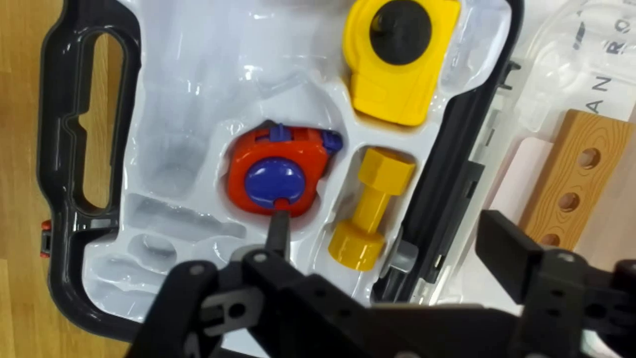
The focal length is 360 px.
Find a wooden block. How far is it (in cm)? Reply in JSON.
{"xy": [593, 138], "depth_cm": 22.1}
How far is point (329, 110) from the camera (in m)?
0.191
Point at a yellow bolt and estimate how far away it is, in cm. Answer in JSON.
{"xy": [356, 244], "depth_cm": 19.4}
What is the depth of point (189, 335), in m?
0.085
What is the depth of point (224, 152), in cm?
19.8
